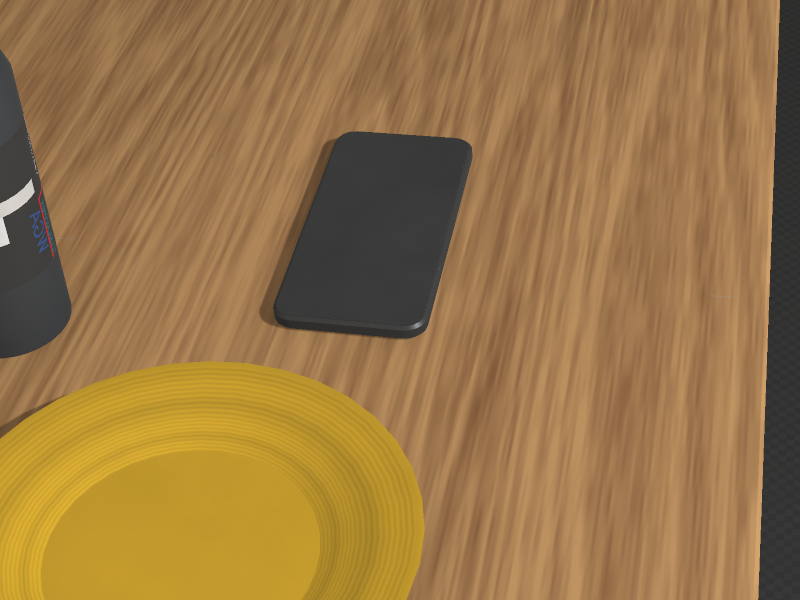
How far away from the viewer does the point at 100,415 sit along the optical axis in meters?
0.70

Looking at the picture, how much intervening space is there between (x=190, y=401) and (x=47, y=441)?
0.07 meters

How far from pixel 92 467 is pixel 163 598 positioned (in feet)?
0.27

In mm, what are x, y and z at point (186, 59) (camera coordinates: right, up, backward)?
(-128, 145, -949)

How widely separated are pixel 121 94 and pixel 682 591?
1.534 feet

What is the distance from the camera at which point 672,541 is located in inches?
25.58

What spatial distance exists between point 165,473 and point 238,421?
0.04 metres

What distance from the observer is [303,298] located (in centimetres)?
76.5

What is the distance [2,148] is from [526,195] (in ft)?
0.92

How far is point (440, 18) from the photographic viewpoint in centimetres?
96.9

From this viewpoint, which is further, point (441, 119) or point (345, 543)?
point (441, 119)

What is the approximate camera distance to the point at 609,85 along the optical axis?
2.967 ft

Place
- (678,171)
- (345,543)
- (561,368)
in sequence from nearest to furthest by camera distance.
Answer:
(345,543), (561,368), (678,171)

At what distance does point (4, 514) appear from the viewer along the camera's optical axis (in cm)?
66.5

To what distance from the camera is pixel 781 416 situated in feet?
6.51

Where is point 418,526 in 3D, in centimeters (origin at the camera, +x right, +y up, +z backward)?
(0.8, -9.2, -64.1)

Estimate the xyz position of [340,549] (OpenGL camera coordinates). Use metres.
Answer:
(-0.024, -0.102, -0.646)

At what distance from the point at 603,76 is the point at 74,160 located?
0.30 meters

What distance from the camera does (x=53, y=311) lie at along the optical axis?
0.76 m

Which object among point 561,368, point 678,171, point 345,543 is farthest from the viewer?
point 678,171

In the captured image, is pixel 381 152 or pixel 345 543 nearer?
pixel 345 543

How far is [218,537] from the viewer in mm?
659
